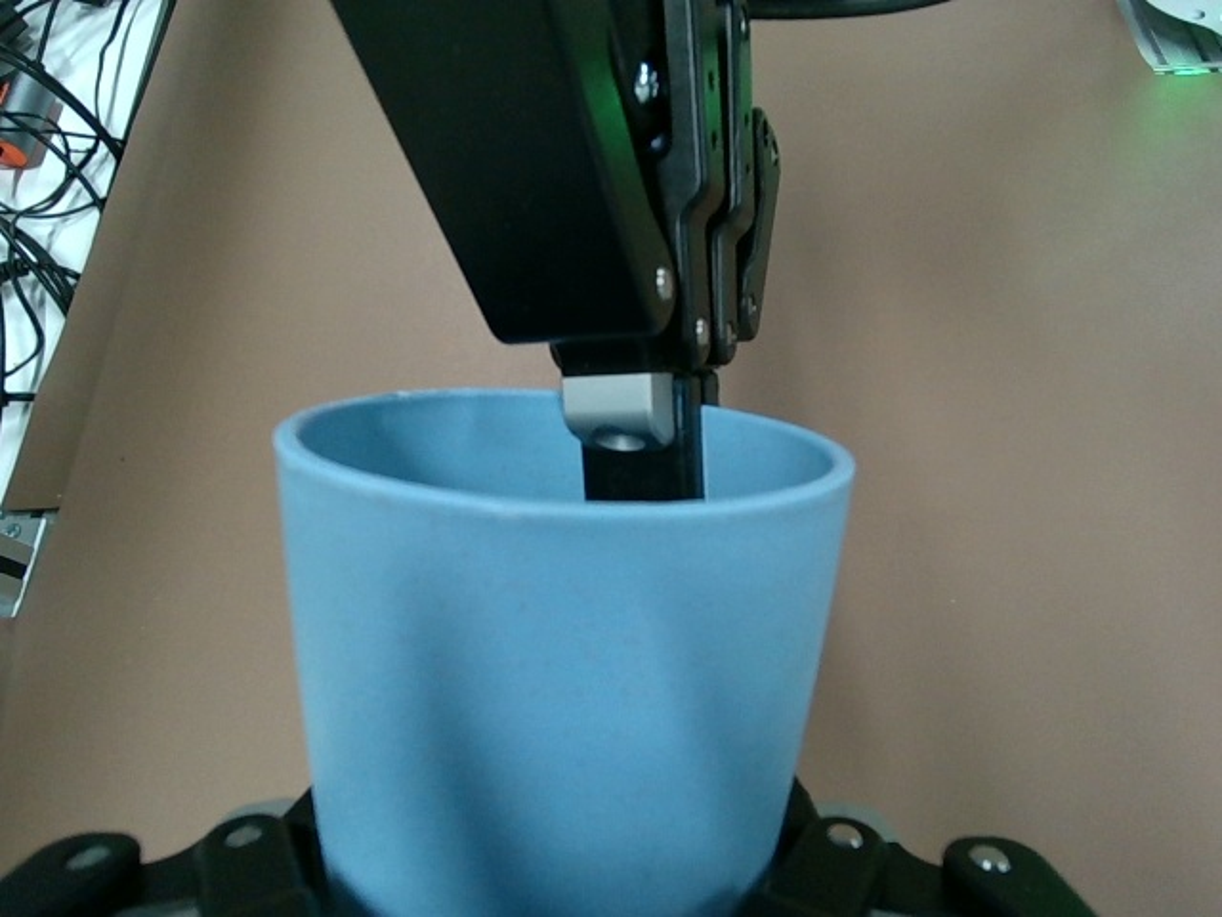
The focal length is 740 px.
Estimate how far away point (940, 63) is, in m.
0.652
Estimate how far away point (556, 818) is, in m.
0.081
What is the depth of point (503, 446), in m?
0.137
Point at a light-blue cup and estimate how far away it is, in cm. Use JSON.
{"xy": [558, 686], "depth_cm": 7.6}
